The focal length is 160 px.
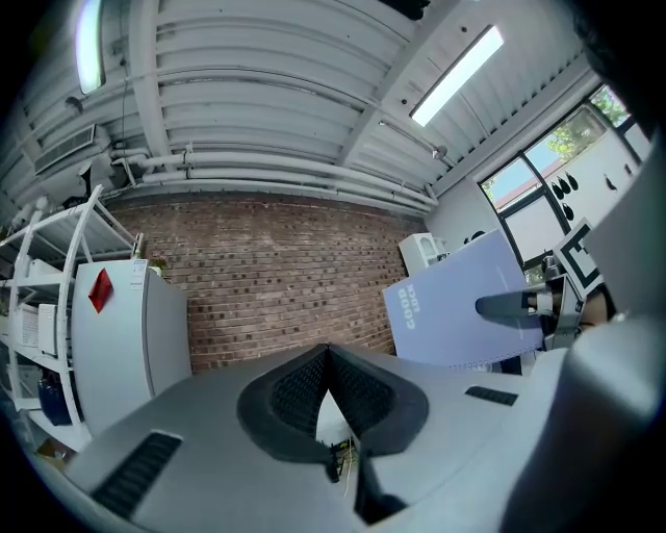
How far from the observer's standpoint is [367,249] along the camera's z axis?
1.778 metres

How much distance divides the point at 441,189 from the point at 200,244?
3.385 meters

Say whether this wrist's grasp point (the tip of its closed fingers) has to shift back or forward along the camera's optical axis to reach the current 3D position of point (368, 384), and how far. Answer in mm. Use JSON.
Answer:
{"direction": "back", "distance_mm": 42}

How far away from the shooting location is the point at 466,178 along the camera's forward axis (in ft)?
6.074

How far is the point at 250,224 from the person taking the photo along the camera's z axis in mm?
1316

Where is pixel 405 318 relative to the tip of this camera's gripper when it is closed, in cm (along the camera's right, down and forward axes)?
(12.8, 4.0, 15.3)

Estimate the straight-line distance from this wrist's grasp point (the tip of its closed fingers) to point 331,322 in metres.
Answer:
1.275

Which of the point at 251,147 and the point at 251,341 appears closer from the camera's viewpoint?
the point at 251,341

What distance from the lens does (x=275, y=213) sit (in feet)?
4.780

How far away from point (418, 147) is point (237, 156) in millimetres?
2089

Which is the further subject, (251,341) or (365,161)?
(365,161)

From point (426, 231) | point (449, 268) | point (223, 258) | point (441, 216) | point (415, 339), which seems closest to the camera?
point (449, 268)

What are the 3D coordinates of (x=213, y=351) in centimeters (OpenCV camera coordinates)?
(-82.7, 59.9, 88.0)

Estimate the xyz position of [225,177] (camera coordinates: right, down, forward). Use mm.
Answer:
(-938, -797, 1132)

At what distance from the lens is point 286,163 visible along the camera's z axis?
120.3 centimetres

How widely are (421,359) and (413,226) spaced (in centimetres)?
266.0

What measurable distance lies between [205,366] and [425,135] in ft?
10.273

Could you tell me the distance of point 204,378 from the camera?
0.180 ft

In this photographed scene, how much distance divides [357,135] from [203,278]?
1.887 m

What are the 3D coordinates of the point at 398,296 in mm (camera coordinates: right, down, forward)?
(127, 56, 281)

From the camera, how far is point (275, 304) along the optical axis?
1.179 metres

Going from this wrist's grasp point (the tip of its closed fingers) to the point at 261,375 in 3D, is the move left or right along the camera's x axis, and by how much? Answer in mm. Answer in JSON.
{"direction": "left", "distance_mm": 42}

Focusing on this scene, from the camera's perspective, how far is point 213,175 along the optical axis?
1.056 metres

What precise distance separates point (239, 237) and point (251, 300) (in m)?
0.551

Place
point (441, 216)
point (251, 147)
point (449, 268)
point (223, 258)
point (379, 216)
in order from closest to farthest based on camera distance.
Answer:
1. point (449, 268)
2. point (223, 258)
3. point (251, 147)
4. point (379, 216)
5. point (441, 216)

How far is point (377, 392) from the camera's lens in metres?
0.062

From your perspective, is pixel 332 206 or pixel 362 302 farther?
pixel 332 206
